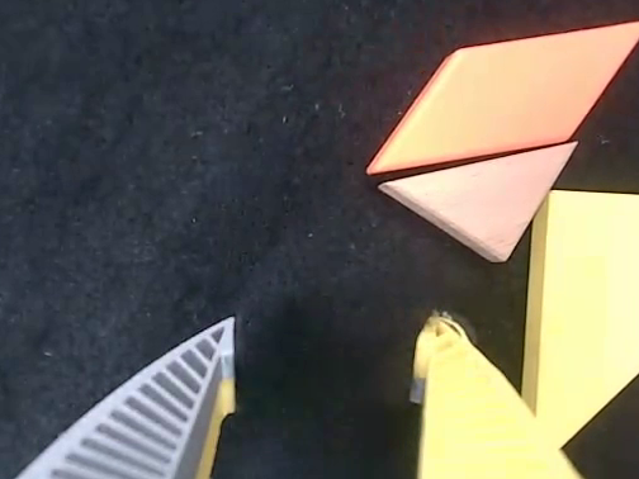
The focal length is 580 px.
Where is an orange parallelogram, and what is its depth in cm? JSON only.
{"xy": [506, 96], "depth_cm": 13.5}
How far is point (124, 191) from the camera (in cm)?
13.8
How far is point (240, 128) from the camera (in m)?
0.139
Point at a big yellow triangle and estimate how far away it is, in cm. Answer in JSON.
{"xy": [607, 284], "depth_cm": 13.9}
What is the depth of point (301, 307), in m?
0.141
